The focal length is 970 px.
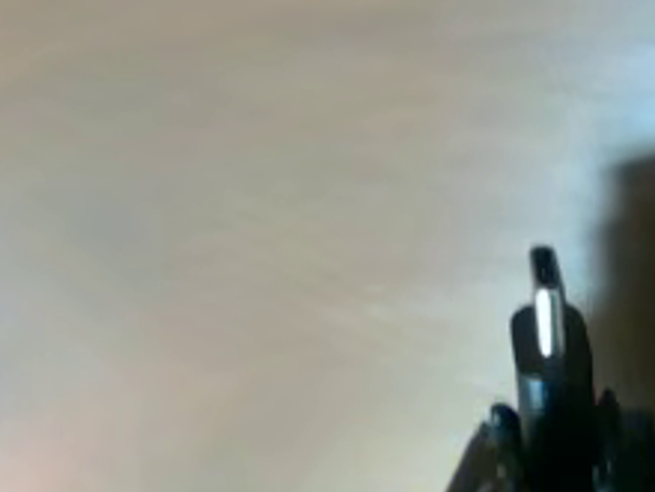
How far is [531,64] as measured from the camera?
0.08 m

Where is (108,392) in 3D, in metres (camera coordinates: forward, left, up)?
(0.190, 0.038, -0.026)

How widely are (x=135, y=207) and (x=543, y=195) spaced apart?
7.7 centimetres

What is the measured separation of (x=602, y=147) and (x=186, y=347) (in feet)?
0.30

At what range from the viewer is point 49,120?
0.16 meters

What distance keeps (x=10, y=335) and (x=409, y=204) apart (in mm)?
132

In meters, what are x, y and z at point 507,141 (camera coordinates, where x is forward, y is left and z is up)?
(0.089, -0.017, 0.010)

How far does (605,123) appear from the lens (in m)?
0.08

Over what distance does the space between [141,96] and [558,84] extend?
0.07 metres

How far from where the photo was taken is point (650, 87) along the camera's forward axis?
7.5 cm

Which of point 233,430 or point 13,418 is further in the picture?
point 13,418

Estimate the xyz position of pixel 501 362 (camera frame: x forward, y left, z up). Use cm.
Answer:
(10.4, -1.9, -1.2)

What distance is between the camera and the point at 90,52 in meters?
0.14

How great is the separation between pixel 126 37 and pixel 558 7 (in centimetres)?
6.9

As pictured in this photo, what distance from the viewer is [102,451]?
0.675 feet

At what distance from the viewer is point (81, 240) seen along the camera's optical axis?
0.552ft

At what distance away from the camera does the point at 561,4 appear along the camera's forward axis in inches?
3.05

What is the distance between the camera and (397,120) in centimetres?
9.9

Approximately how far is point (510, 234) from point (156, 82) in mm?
56
